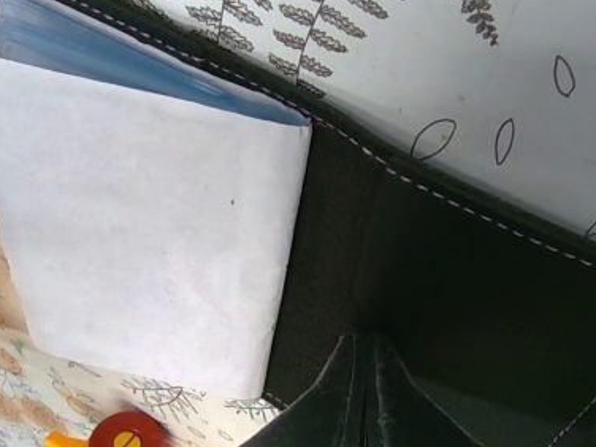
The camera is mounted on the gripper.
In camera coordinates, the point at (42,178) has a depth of 136 millimetres.
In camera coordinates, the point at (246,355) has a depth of 165 millimetres.
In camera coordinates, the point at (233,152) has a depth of 123 millimetres.
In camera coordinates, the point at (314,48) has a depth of 114 millimetres.
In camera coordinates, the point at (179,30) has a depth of 127 millimetres.
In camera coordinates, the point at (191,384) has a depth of 179 millimetres.
